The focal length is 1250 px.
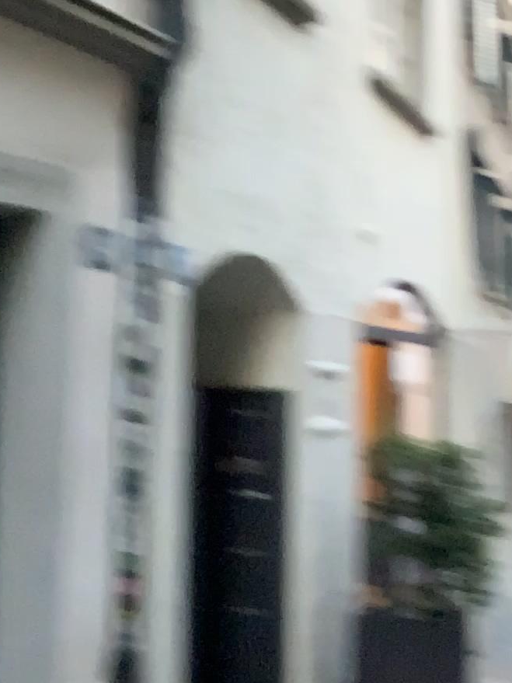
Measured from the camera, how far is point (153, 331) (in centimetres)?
485

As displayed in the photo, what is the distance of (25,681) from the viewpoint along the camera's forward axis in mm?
4457

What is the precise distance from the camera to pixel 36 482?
4436 millimetres

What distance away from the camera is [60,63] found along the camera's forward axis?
4.41 meters

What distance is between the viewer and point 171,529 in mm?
4935
